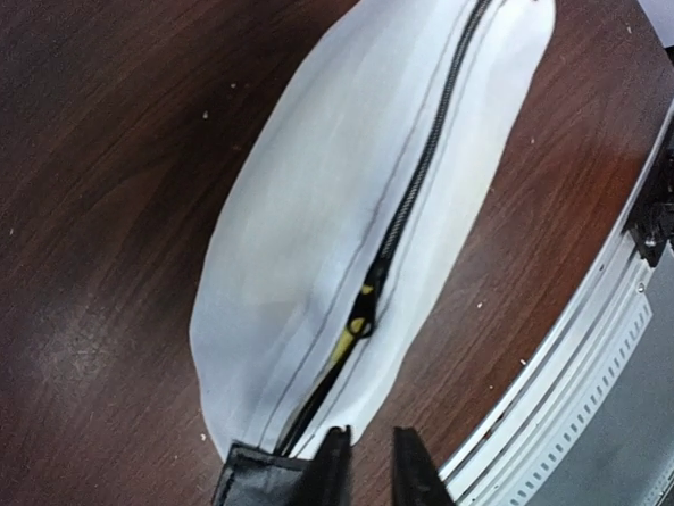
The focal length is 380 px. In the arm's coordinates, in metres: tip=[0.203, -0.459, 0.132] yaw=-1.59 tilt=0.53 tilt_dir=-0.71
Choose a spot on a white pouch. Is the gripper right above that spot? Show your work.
White pouch: pixel (316, 197)
Where the gripper would land: (350, 414)
Error right in the image: about -0.010 m
Error up in the image: about 0.066 m
Image right, in the arm's axes = (cos(yaw), sin(yaw)) = (cos(-1.59), sin(-1.59)) = (-0.019, -1.000)
Image up, in the arm's axes = (-sin(yaw), cos(yaw)) = (1.000, -0.019)
Move = error right * image right + error up * image up = -0.010 * (-0.019, -1.000) + 0.066 * (1.000, -0.019) = (0.066, 0.009) m
Goal = tip + move = (0.203, -0.459) + (0.066, 0.009) = (0.269, -0.450) m
Length of the move = sqrt(0.066^2 + 0.009^2) = 0.067 m
Lined up (within 0.02 m)? 0.067 >= 0.02, so no
